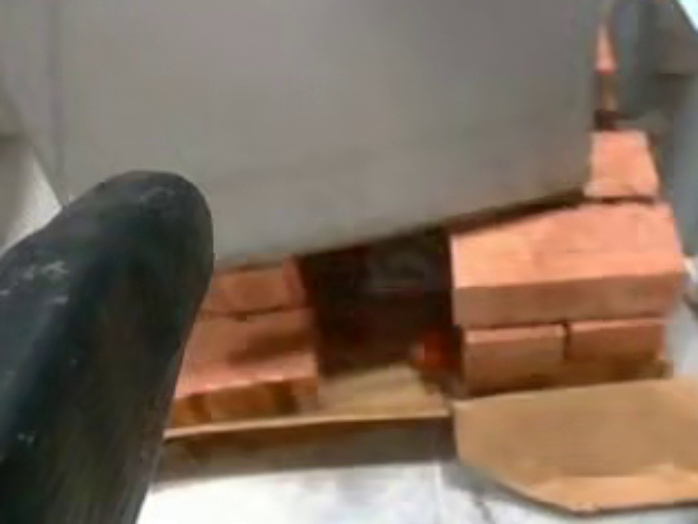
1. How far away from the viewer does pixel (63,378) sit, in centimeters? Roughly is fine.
7
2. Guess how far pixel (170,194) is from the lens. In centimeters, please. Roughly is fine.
10
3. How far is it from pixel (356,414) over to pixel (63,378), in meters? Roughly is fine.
0.85
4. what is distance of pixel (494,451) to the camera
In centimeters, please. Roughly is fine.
84
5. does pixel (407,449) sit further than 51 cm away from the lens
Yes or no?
yes
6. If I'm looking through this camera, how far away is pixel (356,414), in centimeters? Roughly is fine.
91
